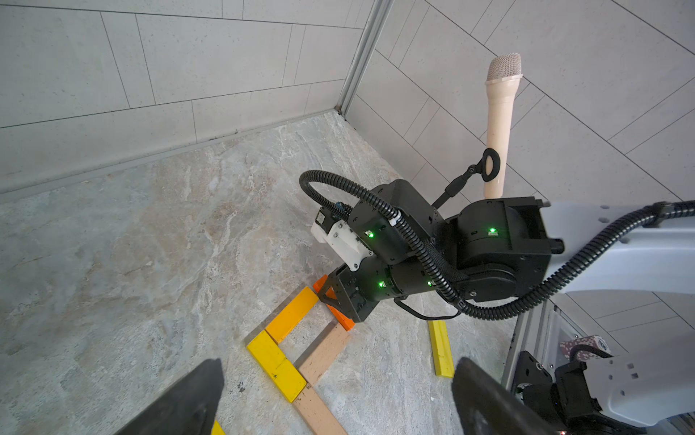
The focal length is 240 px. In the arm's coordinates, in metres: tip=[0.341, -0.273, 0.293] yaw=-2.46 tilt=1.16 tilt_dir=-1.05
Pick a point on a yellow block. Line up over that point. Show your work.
Yellow block: pixel (264, 349)
Going straight down, the gripper lands at: (259, 411)
Offset right in the image ≈ -0.007 m (measured parallel to the ground, though from here the point appears right of the landing spot)
Offset up in the image ≈ 0.063 m
Image right, in the arm's axes = (cos(yaw), sin(yaw)) = (cos(-2.46), sin(-2.46)) = (-0.777, -0.630)
Image up, in the arm's axes = (-sin(yaw), cos(yaw)) = (0.630, -0.777)
Move = offset right · image right + offset up · image up = -0.007 · (-0.777, -0.630) + 0.063 · (0.630, -0.777) = (0.045, -0.045) m
Target = tip + move = (0.341, -0.273) + (0.045, -0.045) = (0.386, -0.318) m
Length of the move = √(0.045² + (-0.045)²) = 0.064 m
Lined up already (within 0.02 m)? 0.064 ≥ 0.02, so no
